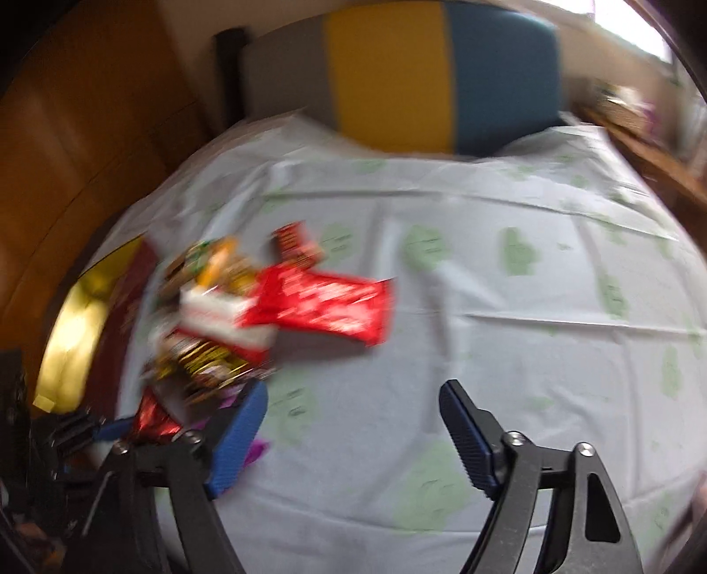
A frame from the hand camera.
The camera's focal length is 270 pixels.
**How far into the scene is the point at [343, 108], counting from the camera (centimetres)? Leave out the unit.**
71.4

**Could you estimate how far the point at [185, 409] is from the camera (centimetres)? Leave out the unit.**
19.5

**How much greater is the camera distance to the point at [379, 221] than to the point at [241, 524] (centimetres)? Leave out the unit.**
14.4

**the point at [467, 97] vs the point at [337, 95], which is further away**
point at [337, 95]

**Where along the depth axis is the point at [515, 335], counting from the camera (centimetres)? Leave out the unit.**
18.6

